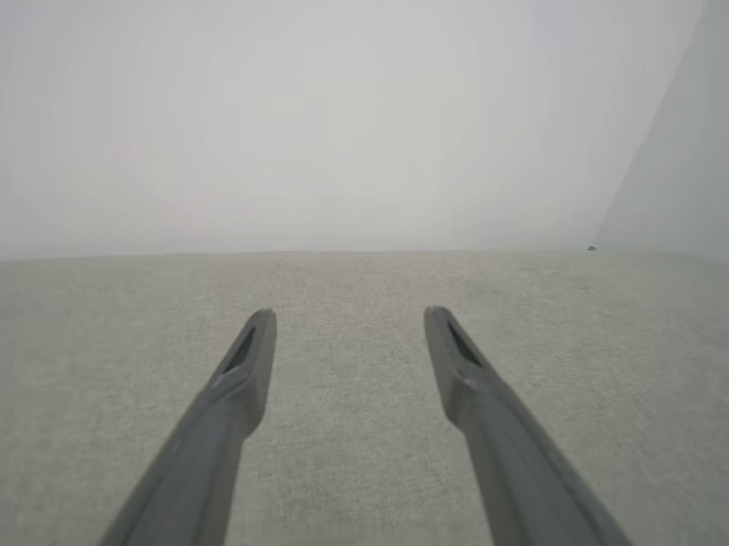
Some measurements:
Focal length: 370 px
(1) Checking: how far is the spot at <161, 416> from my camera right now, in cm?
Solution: About 20.9 centimetres from the camera.
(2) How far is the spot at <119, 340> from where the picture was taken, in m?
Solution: Its depth is about 0.257 metres.
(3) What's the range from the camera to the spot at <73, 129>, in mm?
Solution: 404 millimetres, roughly.
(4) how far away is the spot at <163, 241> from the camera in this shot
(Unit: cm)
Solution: 50.4 centimetres from the camera.
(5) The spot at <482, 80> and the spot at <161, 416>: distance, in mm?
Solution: Roughly 548 millimetres.
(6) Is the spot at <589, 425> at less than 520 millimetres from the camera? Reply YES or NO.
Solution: YES
